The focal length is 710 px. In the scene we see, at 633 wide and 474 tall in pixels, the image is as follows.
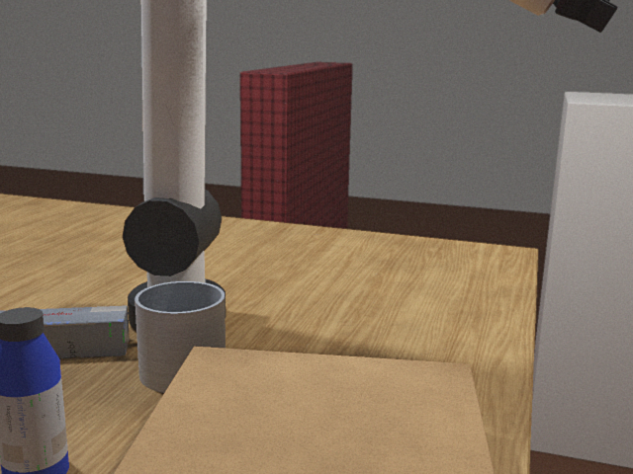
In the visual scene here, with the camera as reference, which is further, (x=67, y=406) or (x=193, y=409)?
(x=67, y=406)

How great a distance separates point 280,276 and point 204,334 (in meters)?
0.318

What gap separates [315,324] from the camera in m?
0.799

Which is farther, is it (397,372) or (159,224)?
(159,224)

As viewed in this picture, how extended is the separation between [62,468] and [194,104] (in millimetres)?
366

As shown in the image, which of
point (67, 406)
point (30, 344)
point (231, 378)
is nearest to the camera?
point (30, 344)

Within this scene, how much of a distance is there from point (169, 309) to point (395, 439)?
307mm

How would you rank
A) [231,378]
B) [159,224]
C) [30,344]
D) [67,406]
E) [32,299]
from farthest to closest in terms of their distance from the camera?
1. [32,299]
2. [159,224]
3. [67,406]
4. [231,378]
5. [30,344]

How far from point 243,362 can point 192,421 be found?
9.3cm

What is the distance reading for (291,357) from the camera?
585 mm

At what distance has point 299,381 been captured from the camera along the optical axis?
0.547 metres

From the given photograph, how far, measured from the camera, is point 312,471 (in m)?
0.436

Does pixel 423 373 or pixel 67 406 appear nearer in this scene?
pixel 423 373

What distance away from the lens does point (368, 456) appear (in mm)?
453

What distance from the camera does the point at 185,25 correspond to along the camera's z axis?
0.686 meters

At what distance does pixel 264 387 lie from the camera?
537 mm

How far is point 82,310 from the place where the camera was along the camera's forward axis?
2.383 feet

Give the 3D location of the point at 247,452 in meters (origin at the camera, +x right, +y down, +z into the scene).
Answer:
(-0.044, 0.138, 0.454)

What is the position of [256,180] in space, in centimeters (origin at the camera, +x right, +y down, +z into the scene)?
(-17.6, -16.7, 208.8)

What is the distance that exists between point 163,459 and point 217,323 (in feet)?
0.691

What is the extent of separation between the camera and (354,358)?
1.922 ft

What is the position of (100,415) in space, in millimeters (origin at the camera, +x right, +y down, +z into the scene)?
(-184, 152, 605)

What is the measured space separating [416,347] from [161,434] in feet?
1.133
